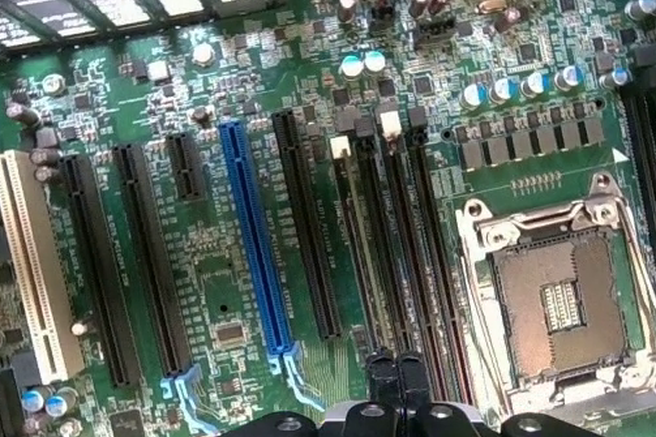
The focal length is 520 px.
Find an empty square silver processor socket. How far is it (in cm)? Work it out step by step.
Location: (564, 301)
Edge pixels: (550, 205), (585, 404)
Size in the image = √((585 - 550)² + (404 - 205)²) = 202 px
True size ≈ 8.3 cm
Distance = focal length · true size / size in the image = 520 · 8.3 / 202 = 21.4 cm
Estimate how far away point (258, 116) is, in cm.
20.4
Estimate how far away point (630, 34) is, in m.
0.213
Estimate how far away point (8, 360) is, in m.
0.197
